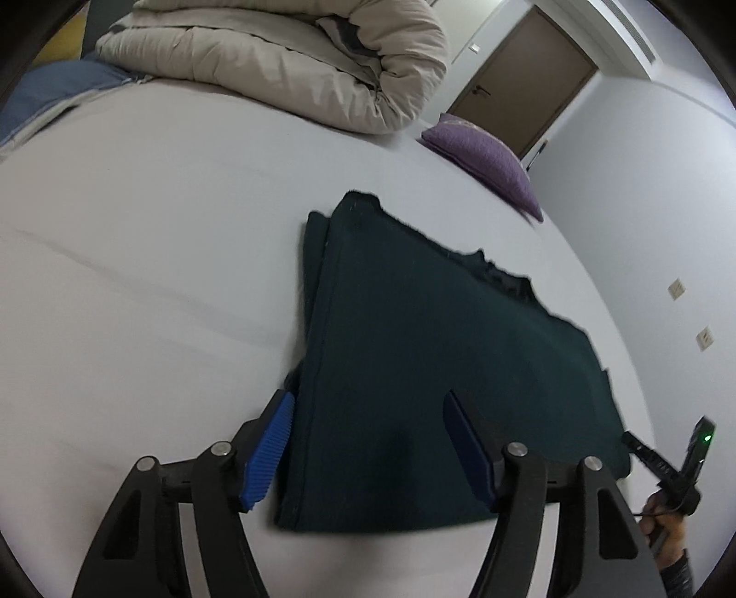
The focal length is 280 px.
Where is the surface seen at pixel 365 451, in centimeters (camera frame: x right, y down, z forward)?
(-0.2, 6.6, 12.9)

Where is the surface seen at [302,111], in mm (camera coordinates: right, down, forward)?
(-112, -348, 371)

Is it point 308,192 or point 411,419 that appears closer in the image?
point 411,419

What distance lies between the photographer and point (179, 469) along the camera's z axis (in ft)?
0.202

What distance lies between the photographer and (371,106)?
0.366 metres

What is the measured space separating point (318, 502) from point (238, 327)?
0.099 meters

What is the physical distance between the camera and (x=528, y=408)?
0.202 meters

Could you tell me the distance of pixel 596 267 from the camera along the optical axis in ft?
4.301

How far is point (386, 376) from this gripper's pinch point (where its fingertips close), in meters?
0.028

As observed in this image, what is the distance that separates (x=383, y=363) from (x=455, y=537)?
11.7 centimetres

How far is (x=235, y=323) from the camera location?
144 mm

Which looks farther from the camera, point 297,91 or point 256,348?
point 297,91

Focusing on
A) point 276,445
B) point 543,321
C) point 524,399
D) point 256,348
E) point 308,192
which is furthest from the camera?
point 543,321

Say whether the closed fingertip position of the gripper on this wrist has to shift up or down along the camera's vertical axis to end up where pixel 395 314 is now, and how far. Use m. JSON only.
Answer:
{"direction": "up", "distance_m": 0.038}

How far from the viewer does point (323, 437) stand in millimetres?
124

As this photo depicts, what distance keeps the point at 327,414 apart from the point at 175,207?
185mm

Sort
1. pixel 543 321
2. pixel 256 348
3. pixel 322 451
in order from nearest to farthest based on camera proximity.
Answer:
pixel 322 451 < pixel 256 348 < pixel 543 321

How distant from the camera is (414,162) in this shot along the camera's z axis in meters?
0.477

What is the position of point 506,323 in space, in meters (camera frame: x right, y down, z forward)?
(0.134, 0.004, 0.254)

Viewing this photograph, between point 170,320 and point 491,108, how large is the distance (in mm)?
2775

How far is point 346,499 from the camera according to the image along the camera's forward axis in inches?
4.40

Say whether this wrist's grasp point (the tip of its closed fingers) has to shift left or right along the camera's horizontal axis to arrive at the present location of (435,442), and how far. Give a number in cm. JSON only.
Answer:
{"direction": "right", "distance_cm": 3.9}

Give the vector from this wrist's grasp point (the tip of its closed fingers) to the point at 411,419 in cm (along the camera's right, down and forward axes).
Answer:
(2.4, 2.1, 2.0)

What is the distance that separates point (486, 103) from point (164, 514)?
9.263 feet

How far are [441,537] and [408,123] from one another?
52.5 centimetres

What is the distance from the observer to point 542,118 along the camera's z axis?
1.734 m

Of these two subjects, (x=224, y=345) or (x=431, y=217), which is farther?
(x=431, y=217)
